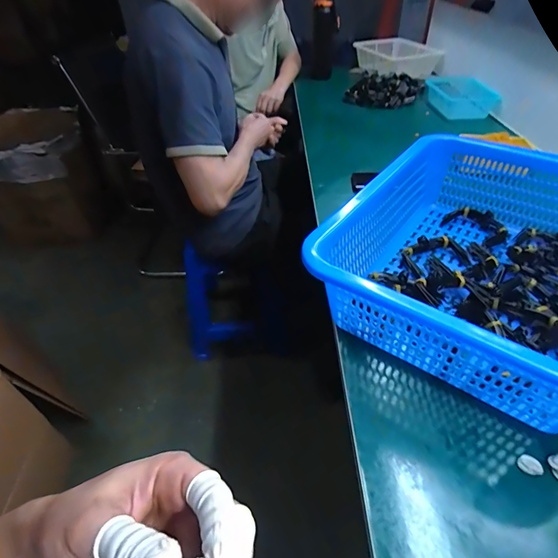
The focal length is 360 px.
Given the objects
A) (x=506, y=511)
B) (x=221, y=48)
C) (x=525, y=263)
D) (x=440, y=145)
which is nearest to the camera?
(x=506, y=511)

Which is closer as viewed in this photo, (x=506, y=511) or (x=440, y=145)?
(x=506, y=511)

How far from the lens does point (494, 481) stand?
1.162ft

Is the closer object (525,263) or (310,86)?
(525,263)

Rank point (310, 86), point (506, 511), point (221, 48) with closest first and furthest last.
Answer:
point (506, 511) < point (221, 48) < point (310, 86)

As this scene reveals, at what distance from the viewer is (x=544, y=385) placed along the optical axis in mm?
334

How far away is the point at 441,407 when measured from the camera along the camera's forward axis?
1.371ft

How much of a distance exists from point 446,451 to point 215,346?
1041mm

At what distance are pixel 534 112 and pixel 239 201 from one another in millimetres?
1277

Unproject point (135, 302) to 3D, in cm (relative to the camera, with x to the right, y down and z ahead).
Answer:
(-64.7, 10.7, 164.7)

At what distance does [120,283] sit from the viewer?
1.66 metres

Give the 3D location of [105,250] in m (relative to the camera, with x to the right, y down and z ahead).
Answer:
(-0.798, -0.132, 1.679)

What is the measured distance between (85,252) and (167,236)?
403 millimetres

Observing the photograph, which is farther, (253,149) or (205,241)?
(205,241)

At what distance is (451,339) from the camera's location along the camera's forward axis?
14.46 inches

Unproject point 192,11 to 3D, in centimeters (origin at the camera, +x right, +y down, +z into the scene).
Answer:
(-16.9, -52.2, 71.1)

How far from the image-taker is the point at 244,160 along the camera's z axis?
832 mm

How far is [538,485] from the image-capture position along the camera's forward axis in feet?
1.16

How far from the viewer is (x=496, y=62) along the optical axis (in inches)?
54.50

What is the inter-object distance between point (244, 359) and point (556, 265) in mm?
943

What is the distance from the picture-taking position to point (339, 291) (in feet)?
1.39

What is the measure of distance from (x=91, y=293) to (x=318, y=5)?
1.47 m

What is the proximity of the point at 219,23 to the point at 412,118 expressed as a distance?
630 mm
